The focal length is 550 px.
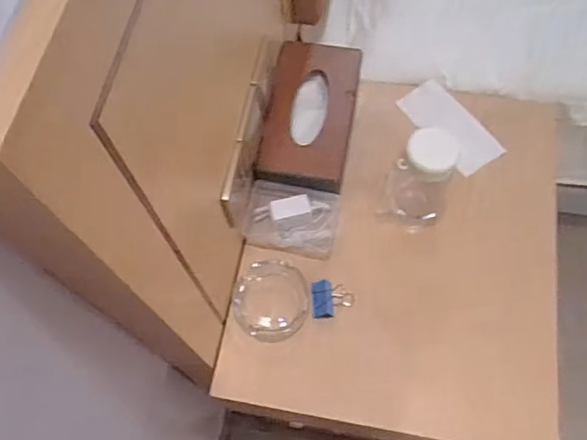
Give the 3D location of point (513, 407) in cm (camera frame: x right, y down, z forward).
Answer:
(28.2, 24.0, 71.1)

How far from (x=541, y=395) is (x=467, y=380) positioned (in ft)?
0.299

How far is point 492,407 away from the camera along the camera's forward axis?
719 millimetres

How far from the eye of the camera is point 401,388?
0.747m

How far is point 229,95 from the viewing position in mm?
736

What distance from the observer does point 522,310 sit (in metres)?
0.749

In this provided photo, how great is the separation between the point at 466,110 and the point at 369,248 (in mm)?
292

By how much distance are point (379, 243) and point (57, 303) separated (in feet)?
1.514

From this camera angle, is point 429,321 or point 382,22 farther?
point 382,22

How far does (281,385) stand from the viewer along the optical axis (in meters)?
0.737

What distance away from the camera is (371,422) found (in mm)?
729

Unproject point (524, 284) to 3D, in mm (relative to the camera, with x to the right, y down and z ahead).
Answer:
(317, 89, 761)

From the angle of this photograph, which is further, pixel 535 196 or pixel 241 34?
pixel 535 196

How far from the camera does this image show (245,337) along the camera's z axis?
0.744 meters

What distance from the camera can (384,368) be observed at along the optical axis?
0.757m

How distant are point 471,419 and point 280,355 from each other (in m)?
0.260

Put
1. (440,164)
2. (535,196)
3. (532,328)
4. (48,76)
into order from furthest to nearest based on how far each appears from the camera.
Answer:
1. (535,196)
2. (532,328)
3. (440,164)
4. (48,76)

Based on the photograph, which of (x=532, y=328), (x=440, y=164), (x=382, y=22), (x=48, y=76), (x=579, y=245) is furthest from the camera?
(x=579, y=245)

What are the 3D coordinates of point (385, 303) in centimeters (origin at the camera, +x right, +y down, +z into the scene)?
(12.9, 11.6, 77.1)

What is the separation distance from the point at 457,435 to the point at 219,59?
574mm

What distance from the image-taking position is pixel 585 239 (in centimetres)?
144.6

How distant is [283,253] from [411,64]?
0.419 meters

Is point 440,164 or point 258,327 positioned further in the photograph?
point 258,327
